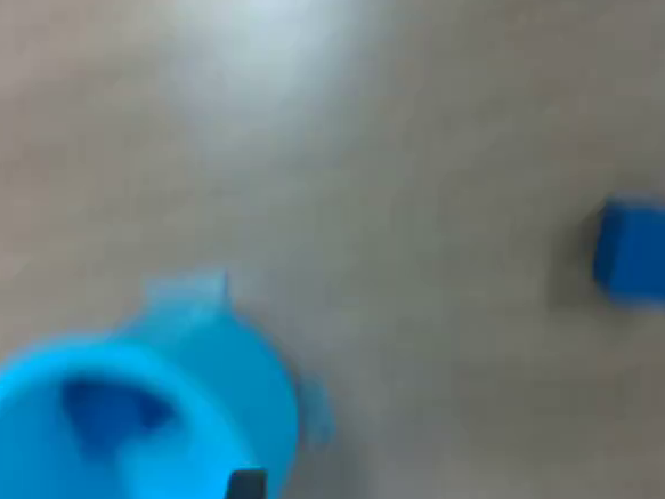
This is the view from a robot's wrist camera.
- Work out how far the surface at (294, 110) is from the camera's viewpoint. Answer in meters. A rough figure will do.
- 0.25 meters
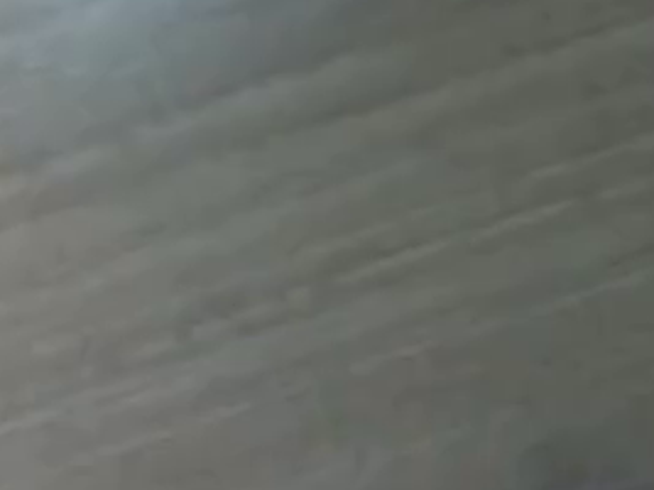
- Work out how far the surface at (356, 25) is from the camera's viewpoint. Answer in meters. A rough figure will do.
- 0.18 meters
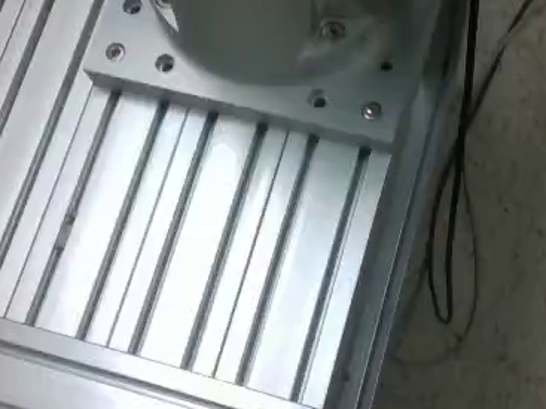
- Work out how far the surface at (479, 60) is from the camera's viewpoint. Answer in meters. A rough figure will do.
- 1.36 meters
